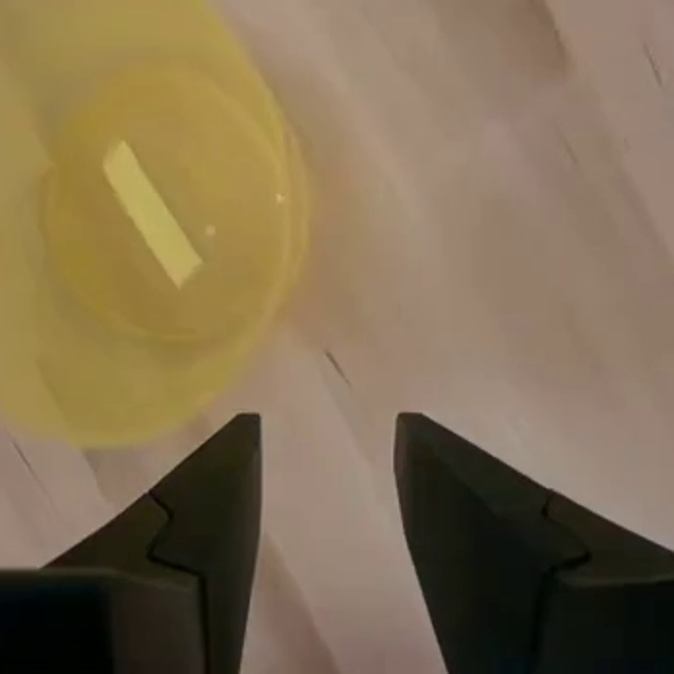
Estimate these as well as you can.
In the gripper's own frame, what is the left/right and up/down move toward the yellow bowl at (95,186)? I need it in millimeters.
left: 67 / up: 29
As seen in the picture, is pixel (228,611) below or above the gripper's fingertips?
below
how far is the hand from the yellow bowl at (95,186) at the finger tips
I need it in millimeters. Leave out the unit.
125
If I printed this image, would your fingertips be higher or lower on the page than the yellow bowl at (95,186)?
lower
